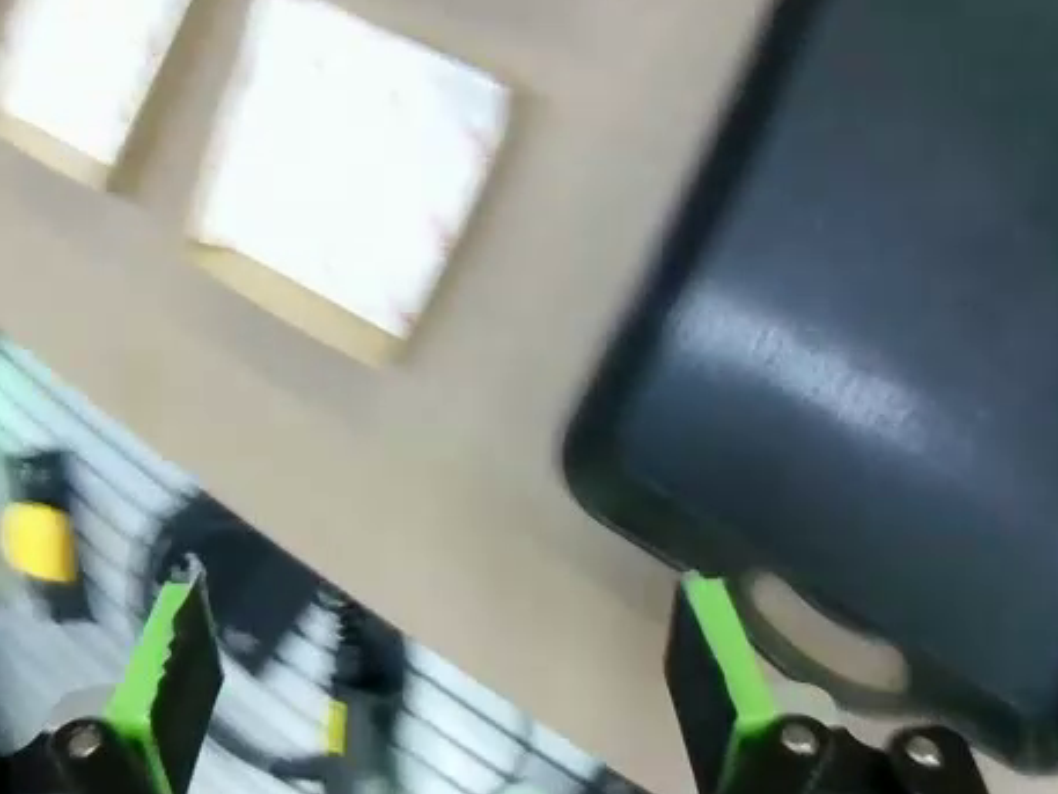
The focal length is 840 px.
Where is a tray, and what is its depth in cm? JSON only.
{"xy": [908, 258], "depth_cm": 31.3}
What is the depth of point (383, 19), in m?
0.401
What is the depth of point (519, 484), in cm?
38.3
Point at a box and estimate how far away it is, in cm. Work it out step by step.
Location: (353, 151)
Edges: (272, 311), (393, 36)
Span in the image = √((393 - 272)² + (311 - 36)²) = 300 px
True span ≈ 14.8 cm
Depth = focal length × true span / span in the image = 840 × 14.8 / 300 = 41.4 cm
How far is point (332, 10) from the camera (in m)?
0.411
